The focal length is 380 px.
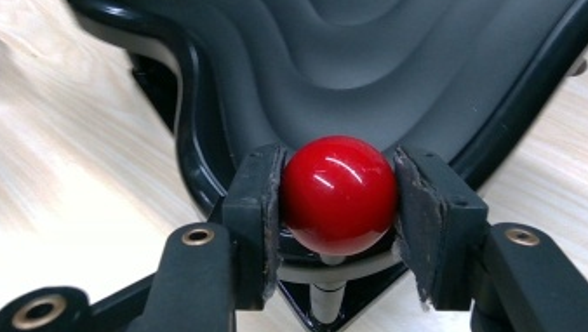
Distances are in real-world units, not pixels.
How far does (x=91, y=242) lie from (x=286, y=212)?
0.655ft

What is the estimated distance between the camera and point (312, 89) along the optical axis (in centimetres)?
17.9

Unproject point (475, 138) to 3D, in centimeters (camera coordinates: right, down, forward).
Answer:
(6.4, -1.0, 13.1)

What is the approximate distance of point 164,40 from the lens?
0.604 feet

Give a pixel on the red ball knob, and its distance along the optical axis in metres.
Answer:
(340, 195), 0.091 metres

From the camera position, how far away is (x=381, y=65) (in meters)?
0.170

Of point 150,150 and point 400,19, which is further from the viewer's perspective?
point 150,150

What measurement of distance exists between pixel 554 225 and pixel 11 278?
0.340 metres

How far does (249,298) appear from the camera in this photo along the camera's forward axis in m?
0.079

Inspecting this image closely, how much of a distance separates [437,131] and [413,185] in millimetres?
64

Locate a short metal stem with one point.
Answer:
[324, 298]

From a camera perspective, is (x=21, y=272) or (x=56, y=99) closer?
(x=21, y=272)

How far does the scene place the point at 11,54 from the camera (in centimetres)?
35.9

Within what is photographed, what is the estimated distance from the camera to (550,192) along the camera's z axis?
251mm

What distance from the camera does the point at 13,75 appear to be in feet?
1.121

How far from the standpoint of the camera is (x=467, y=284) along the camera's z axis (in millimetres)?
76

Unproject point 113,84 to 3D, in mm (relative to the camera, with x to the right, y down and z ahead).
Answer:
(-156, -71, 329)

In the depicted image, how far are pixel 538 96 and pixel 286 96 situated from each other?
0.104 meters

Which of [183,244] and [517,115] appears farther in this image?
[517,115]
